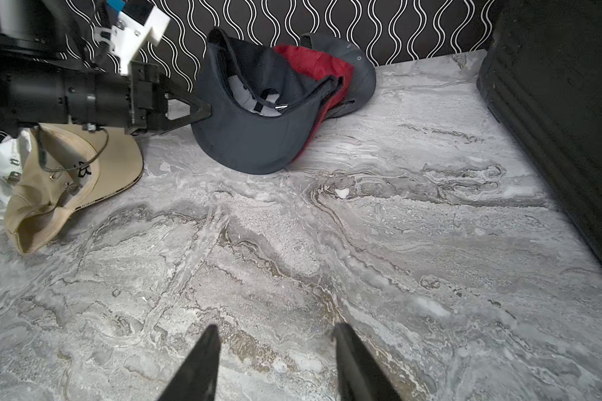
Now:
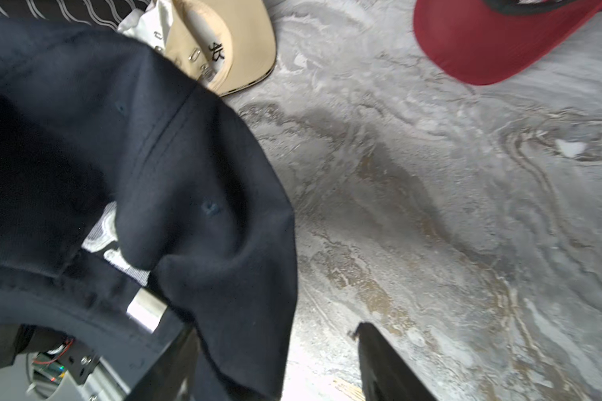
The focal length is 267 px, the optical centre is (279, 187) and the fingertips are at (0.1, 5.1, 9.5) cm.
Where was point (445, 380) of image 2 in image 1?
[306, 392]
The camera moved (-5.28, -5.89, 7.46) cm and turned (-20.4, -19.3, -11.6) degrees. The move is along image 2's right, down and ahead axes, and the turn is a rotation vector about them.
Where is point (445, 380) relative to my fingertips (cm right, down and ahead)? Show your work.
Match in image 1: (306, 392)
Lens distortion: small
Without the rotation = (306, 392) rotated by (20.4, 19.3, 11.6) degrees = (360, 286)
Disparity in y = 286 - 380 = -94 px
Pixels from centre = 286 - 187 = 99 px
Depth = (focal length · move down - pixels from centre · move ahead) / disparity = (267 · (-5.89) - 99 · 7.46) / (-94) = (-1572.63 - 738.54) / (-94) = -2311.17 / (-94) = 24.6 cm
Right of the camera ≈ 15.3 cm
Down from the camera ≈ 16.6 cm
Offset = (right, down, depth) - fingertips = (15.3, 16.6, 24.6) - (0.1, 5.1, 9.5) = (15.2, 11.5, 15.1) cm
If I closed now, would that point be between the fingertips? no
